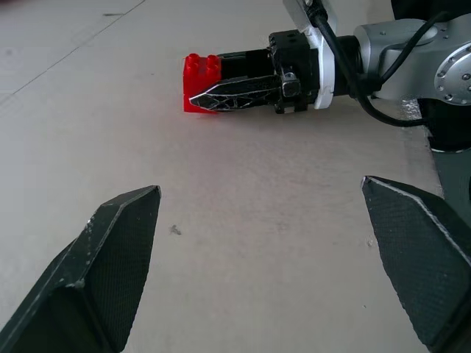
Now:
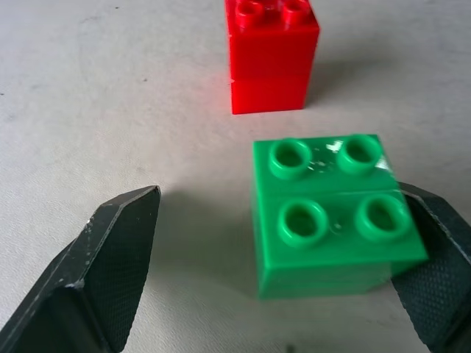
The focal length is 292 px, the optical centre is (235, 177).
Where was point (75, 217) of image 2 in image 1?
[95, 177]
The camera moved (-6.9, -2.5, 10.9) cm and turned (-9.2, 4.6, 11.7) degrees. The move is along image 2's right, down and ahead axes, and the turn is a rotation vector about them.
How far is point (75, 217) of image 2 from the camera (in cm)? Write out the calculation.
In image 1: (95, 177)
Lens distortion: small
Corrected for the turn = (95, 177) rotated by (9.2, -4.6, -11.7) degrees = (62, 161)
Parallax in y = 161 − 217 = -56 px
Pixels from centre = 161 − 177 = -16 px
Depth = (focal length × move down − pixels from centre × move ahead) ÷ parallax = (292 × (-2.5) − (-16) × 10.9) ÷ (-56) = (-730 − (-174.4)) ÷ (-56) = -555.6 ÷ (-56) = 9.9 cm
